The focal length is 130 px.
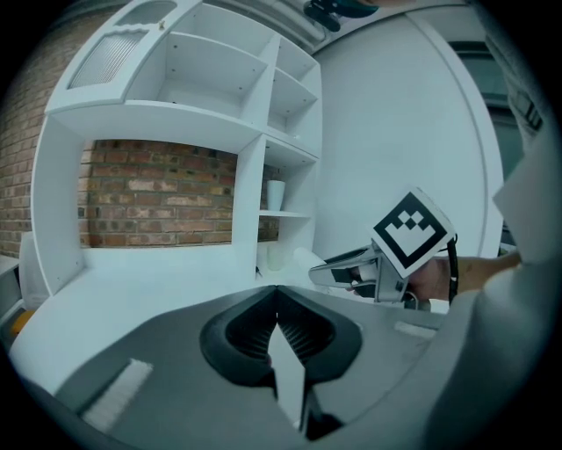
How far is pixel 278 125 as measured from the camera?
2.172ft

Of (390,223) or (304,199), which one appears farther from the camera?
(304,199)

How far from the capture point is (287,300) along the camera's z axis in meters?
0.089

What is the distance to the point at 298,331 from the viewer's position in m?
0.077

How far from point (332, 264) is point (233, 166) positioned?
0.658 m

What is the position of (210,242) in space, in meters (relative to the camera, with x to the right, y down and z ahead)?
(-0.346, 0.096, 0.621)

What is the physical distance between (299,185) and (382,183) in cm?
48.5

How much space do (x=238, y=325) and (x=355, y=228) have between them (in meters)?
0.849

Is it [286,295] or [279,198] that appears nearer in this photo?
[286,295]

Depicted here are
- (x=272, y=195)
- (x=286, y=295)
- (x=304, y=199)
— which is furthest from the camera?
(x=304, y=199)

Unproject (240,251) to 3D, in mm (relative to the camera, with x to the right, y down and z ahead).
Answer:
(-154, 113, 505)

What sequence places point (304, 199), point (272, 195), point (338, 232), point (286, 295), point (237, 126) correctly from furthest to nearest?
1. point (338, 232)
2. point (304, 199)
3. point (272, 195)
4. point (237, 126)
5. point (286, 295)

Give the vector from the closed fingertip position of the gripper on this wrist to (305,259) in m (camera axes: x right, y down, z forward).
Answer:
(0.039, 0.013, 0.121)

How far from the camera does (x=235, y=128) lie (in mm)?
349

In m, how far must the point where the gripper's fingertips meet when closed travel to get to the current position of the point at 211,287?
0.387

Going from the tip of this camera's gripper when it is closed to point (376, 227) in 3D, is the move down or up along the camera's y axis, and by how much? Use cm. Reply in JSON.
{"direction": "up", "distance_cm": 4.9}

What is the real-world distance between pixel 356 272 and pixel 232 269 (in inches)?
19.63

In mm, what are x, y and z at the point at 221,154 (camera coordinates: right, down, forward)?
(-285, -343, 587)

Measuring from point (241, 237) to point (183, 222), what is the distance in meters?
0.303

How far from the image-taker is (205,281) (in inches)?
15.97

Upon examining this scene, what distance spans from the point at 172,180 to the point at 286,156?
51.0 cm

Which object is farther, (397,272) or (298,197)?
(298,197)

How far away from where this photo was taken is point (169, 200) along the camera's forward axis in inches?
18.99

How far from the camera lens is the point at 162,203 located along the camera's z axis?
46.5cm

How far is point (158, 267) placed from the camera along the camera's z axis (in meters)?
0.415

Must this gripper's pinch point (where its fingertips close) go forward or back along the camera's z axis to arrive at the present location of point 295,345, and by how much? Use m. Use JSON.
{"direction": "back", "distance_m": 0.031}

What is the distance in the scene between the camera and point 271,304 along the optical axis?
3.82 inches
